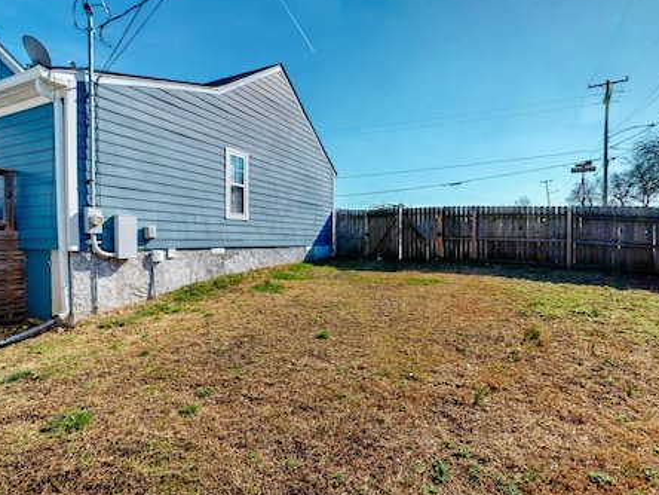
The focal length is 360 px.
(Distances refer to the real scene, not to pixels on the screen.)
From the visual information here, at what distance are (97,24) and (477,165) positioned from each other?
2600cm

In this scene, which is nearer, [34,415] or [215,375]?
[34,415]

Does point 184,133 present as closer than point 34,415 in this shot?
No

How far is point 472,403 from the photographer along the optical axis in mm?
2882

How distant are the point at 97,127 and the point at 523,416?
696cm

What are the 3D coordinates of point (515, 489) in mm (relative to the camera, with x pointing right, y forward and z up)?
(1012, 1947, -1312)

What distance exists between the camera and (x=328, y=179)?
1309cm

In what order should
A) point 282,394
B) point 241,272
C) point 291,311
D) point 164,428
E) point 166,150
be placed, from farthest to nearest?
point 241,272
point 166,150
point 291,311
point 282,394
point 164,428

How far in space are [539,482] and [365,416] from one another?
115 centimetres

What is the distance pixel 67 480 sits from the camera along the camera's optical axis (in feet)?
6.89

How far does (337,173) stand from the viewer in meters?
13.5

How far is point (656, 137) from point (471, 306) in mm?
21851

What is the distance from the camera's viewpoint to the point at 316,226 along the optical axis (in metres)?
12.4

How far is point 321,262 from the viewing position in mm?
12137

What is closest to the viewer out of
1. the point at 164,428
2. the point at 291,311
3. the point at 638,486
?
the point at 638,486

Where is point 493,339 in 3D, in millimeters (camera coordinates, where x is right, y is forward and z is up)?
(2009, 4385, -1124)

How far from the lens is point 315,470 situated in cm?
214

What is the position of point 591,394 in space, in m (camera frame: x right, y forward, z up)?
(2.21, 3.01, -1.24)

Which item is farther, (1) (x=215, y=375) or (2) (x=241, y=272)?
(2) (x=241, y=272)

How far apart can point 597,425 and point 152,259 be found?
271 inches

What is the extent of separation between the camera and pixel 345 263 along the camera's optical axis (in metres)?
11.8

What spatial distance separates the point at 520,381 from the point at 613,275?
25.1ft

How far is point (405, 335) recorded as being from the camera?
4598 mm
